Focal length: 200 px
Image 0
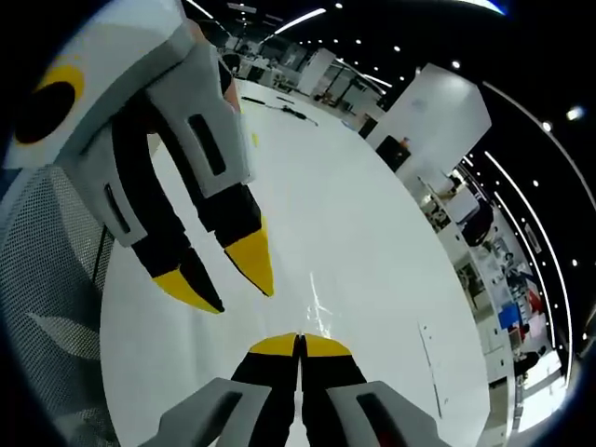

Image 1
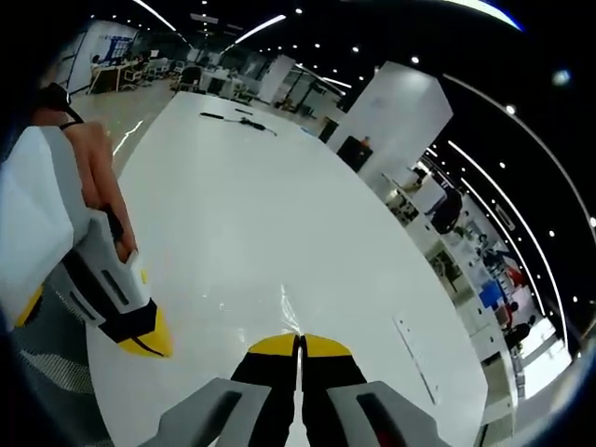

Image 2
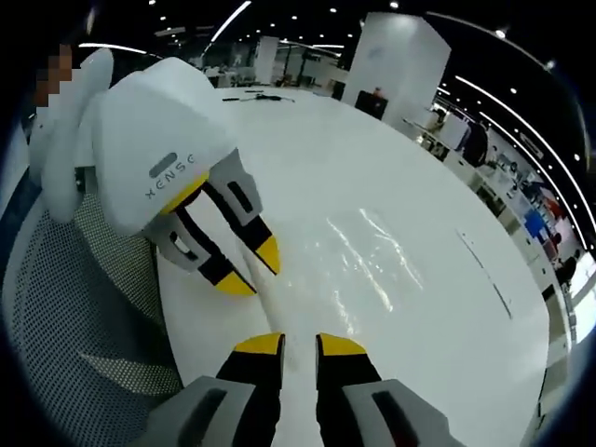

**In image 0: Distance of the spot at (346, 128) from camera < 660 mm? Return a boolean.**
False

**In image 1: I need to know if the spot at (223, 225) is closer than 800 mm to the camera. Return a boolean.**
True

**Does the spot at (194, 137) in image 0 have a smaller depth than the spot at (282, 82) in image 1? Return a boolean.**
True

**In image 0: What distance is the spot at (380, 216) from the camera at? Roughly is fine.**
598 mm

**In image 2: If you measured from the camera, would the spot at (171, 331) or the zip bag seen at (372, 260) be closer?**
The spot at (171, 331)

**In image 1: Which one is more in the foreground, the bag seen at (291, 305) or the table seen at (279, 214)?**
The bag

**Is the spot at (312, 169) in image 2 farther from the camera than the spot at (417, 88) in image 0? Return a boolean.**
False

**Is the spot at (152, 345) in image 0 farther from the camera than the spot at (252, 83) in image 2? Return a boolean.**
False

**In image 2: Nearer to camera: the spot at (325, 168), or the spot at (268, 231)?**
The spot at (268, 231)

